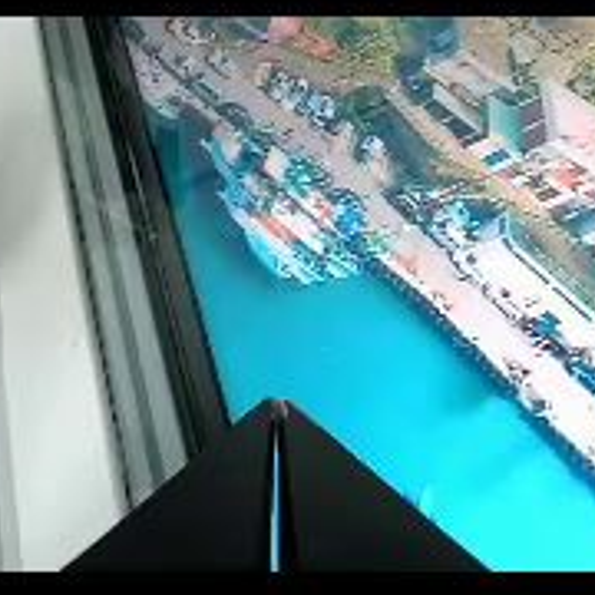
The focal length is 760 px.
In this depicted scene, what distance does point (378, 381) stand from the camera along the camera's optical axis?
42.8cm

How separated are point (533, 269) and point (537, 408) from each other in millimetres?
87

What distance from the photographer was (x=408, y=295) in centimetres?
45.4

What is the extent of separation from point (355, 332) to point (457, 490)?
0.112 m

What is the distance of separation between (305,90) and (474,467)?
1.043 ft

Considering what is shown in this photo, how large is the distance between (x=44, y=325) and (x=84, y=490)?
5.19 inches

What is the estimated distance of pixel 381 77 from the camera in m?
0.561

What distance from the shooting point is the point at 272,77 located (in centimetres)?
59.4

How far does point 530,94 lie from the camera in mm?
514

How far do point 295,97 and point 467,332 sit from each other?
24.3 cm

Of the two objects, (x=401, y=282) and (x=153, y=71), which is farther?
(x=153, y=71)

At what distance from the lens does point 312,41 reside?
60.5 cm

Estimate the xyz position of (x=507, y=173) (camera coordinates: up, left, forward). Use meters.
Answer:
(0.077, -0.131, 0.484)

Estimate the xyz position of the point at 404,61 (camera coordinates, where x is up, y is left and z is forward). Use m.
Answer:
(0.172, -0.078, 0.564)

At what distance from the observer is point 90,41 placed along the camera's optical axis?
684 millimetres

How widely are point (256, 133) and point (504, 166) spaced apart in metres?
0.183

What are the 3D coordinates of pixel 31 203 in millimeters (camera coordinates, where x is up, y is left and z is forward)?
(73, 207, 586)

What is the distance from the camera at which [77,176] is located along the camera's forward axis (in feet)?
1.940

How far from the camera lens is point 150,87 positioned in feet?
2.060

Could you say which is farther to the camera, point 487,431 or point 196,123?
point 196,123

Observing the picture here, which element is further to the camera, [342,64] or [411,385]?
[342,64]
